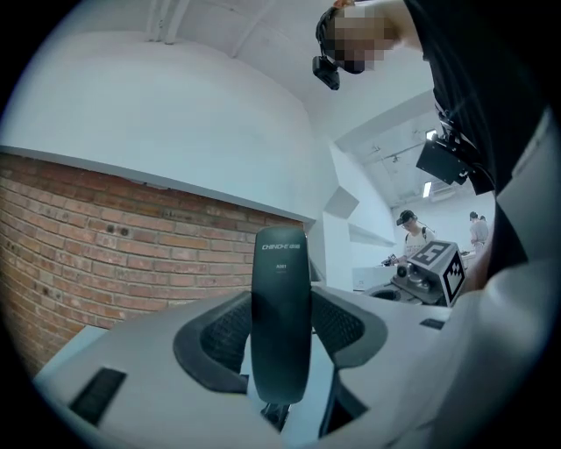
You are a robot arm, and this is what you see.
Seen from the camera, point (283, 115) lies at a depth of 39.0in.
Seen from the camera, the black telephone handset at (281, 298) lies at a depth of 3.7in.
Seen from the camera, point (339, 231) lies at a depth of 39.7in.
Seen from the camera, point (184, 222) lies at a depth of 20.9in.
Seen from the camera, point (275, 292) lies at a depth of 3.8in.
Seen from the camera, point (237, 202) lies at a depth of 25.2in.
